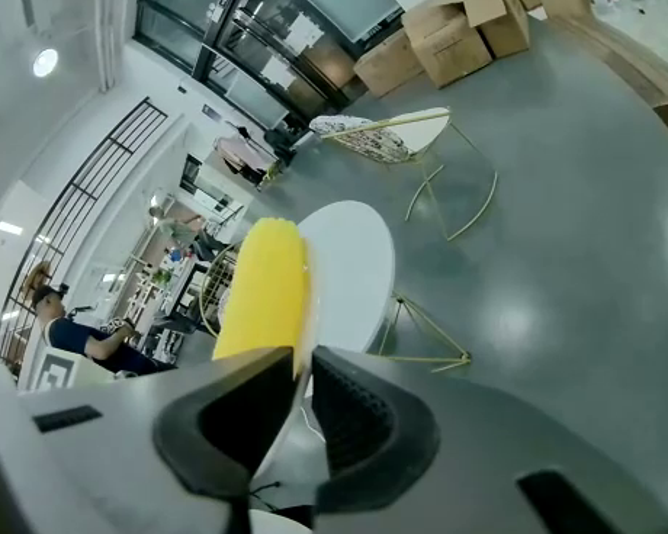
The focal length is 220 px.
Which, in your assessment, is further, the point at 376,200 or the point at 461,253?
the point at 376,200

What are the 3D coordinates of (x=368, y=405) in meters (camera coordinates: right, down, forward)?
(0.013, 0.051, 0.076)

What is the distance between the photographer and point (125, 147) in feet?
9.78

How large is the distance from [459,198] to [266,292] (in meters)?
1.24

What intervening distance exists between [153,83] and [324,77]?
390.2 cm

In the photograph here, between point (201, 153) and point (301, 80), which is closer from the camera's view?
point (301, 80)

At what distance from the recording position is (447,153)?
1248 millimetres

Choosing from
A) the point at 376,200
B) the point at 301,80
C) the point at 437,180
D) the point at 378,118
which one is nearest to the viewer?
the point at 437,180

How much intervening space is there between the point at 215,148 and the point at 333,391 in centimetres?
533.3

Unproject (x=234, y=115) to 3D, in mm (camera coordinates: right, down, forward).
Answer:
(-2012, -3142, 3612)

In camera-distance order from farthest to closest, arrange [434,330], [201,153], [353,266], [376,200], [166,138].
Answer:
1. [201,153]
2. [166,138]
3. [376,200]
4. [434,330]
5. [353,266]

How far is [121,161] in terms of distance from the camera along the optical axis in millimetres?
2944

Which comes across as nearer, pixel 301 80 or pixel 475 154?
pixel 475 154

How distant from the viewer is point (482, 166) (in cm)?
102.4

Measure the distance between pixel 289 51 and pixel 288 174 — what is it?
216.1 centimetres

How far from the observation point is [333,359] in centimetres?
9.5

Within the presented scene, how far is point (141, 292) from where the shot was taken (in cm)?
338.1

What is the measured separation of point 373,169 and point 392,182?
363 millimetres

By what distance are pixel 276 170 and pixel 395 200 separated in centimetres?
364.2

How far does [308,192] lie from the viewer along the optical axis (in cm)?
269.2

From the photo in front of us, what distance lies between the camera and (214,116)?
360.7 centimetres

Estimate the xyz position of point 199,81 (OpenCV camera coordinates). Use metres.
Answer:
(-2.702, -3.815, 3.073)

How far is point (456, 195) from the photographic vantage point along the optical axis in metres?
1.08
